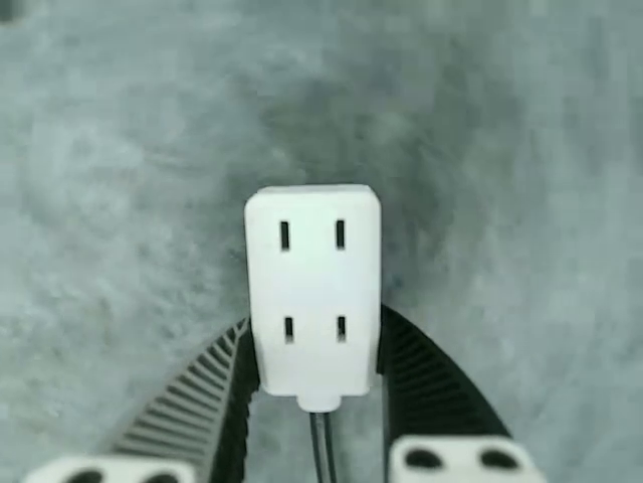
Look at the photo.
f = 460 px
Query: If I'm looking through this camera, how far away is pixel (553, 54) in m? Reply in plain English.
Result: Depth: 0.085 m.
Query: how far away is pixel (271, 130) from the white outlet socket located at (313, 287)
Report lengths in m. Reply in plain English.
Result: ~0.033 m
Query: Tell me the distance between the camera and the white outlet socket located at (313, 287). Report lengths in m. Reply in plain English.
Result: Close to 0.095 m.
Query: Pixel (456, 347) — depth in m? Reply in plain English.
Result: Approximately 0.116 m.
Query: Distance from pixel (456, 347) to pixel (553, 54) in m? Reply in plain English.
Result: About 0.070 m, straight-line.
